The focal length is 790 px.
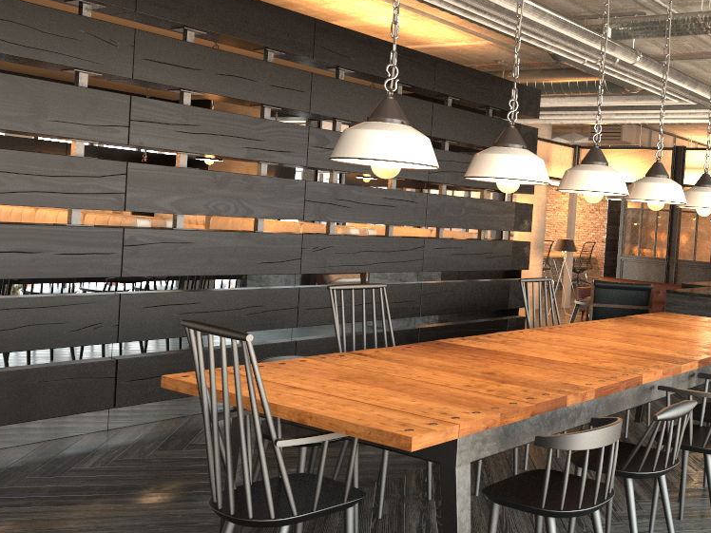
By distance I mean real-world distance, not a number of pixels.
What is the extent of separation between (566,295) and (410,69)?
7211mm

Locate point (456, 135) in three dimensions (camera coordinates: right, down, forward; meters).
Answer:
(0.84, -1.16, 7.15)

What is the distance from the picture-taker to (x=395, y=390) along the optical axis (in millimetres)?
2841

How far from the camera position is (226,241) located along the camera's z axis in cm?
582

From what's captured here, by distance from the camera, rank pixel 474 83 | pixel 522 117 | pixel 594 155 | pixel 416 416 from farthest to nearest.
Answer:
pixel 522 117
pixel 474 83
pixel 594 155
pixel 416 416

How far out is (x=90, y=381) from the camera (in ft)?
17.6

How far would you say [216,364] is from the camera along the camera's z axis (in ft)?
19.2

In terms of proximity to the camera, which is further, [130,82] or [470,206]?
[470,206]

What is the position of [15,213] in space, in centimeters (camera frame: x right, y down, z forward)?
(-226, -39, 686)

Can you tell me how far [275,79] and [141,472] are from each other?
2.69 m

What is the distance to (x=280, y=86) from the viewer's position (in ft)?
19.6

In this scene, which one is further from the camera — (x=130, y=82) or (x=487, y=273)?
(x=487, y=273)

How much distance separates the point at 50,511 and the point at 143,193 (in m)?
1.99

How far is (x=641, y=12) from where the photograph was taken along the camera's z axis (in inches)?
228

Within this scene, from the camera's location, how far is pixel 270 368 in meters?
3.23

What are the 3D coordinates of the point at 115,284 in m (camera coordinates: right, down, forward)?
(-1.31, 0.10, 5.46)

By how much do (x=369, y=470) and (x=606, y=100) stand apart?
510 cm

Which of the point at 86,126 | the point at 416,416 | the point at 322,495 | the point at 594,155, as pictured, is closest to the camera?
the point at 416,416

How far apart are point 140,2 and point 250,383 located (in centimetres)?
350

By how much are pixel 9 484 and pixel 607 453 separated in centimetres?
288

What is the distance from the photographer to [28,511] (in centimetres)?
415

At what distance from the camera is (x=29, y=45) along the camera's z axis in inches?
197

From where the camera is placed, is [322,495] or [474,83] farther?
[474,83]
